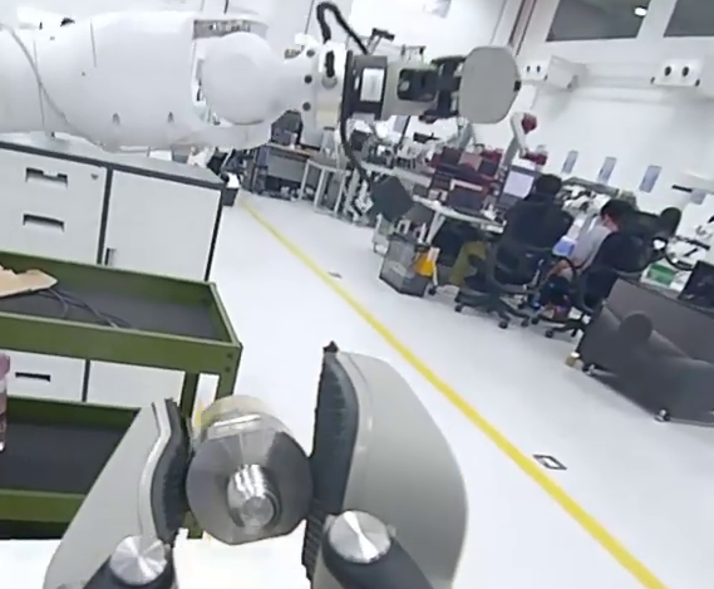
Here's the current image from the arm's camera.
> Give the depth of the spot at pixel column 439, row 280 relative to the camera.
4916 millimetres.
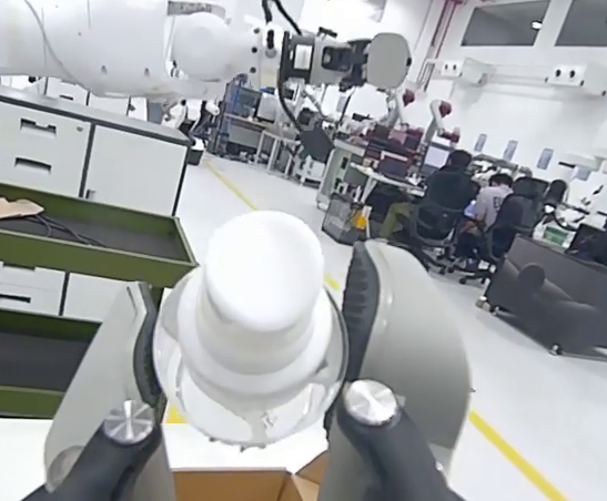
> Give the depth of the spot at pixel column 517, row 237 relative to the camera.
3995 millimetres.
